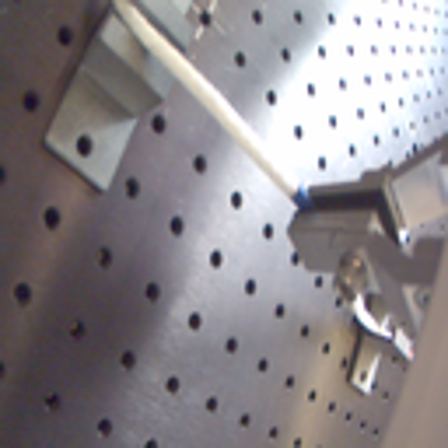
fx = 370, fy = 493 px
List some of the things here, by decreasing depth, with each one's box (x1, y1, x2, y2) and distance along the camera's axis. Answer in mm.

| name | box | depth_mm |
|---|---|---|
| metal angle bracket | [350, 298, 392, 396] | 255 |
| metal angle bracket | [46, 0, 192, 192] | 130 |

